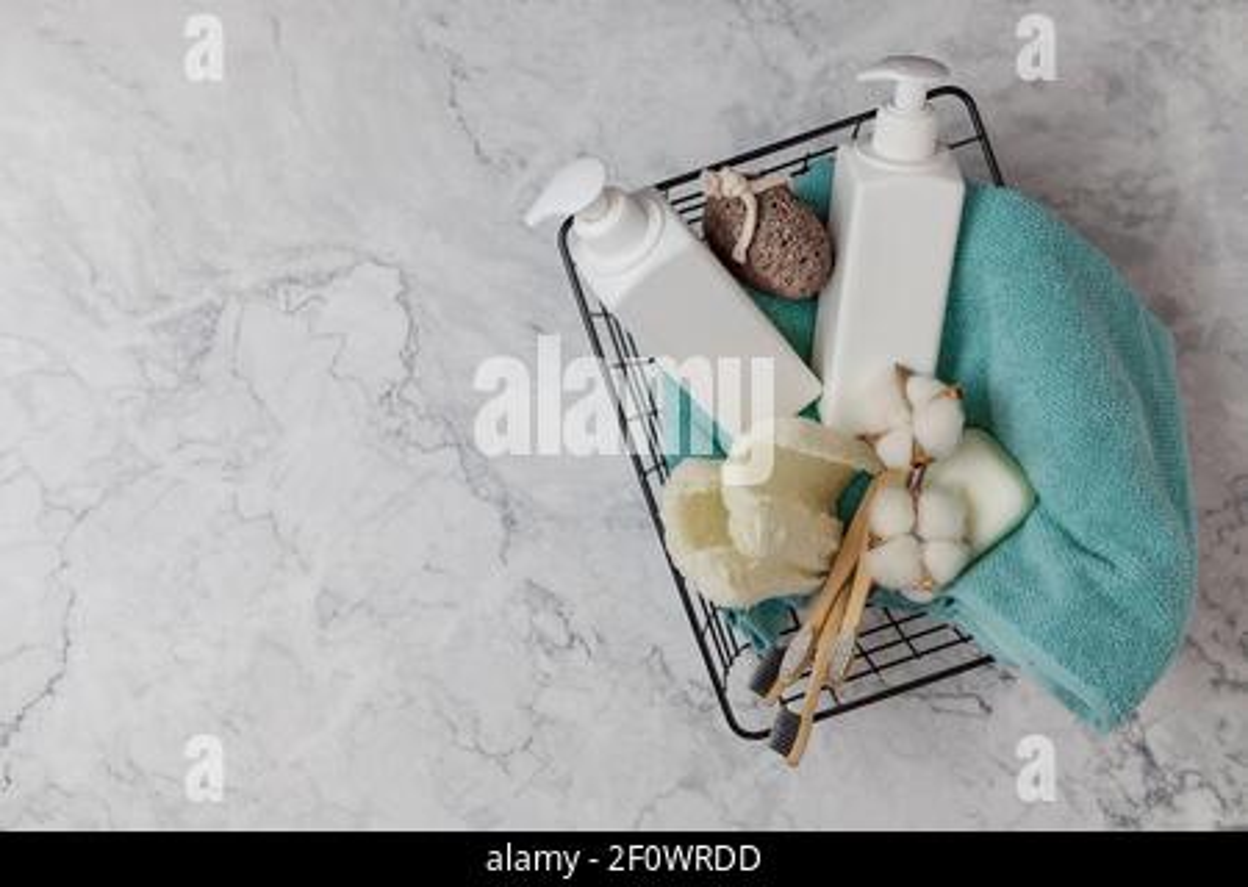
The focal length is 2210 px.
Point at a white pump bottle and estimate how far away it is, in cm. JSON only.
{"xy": [888, 245], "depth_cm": 118.8}
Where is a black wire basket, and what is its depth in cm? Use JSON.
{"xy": [636, 414], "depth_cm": 136.9}
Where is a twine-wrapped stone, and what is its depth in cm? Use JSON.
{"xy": [766, 234], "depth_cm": 119.4}
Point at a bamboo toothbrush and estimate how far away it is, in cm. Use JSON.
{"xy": [816, 613], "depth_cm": 120.3}
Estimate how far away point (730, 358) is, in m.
1.201
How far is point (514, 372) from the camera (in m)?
1.416
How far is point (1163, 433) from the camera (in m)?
1.249
